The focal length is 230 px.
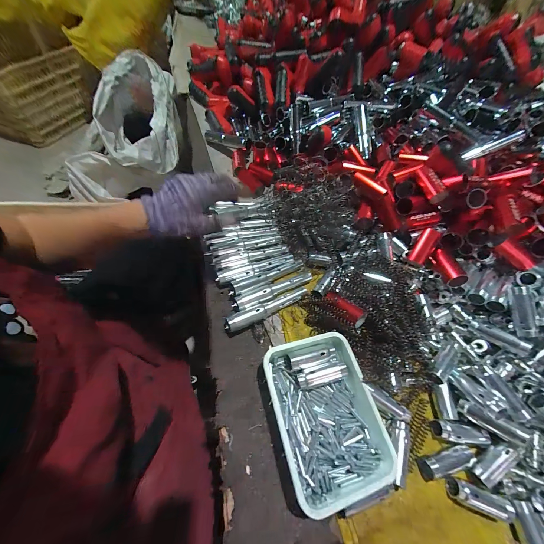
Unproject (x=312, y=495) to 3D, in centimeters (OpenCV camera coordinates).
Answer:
(4.3, 23.9, 24.9)

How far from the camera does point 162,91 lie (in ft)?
2.547

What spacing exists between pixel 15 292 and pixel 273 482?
0.334 metres

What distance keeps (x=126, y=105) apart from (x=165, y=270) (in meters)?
0.881

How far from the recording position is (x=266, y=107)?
575 mm

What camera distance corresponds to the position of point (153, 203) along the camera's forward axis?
0.283 m

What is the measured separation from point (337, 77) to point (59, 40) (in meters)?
1.458

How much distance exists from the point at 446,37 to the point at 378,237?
1.930 ft

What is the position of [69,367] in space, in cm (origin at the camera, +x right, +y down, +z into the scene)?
(-19.9, 9.4, 22.8)

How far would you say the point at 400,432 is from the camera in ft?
1.013

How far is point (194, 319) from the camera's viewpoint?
0.882 m

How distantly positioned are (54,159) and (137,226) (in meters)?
1.343

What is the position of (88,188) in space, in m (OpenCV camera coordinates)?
(-0.621, -0.281, 0.784)

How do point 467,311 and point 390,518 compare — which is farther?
point 467,311

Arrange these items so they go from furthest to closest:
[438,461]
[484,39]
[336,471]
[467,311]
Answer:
[484,39] → [467,311] → [438,461] → [336,471]

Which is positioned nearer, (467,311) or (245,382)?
(245,382)

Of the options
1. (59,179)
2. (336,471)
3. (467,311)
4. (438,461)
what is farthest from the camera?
(59,179)

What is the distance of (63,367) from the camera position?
22.2 centimetres

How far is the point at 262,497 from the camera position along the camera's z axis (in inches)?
10.43

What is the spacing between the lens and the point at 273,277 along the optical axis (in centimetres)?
39.8

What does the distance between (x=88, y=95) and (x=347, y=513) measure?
1.751 meters

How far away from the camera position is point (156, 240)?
1.675 ft

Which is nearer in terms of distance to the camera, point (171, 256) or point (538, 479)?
point (538, 479)
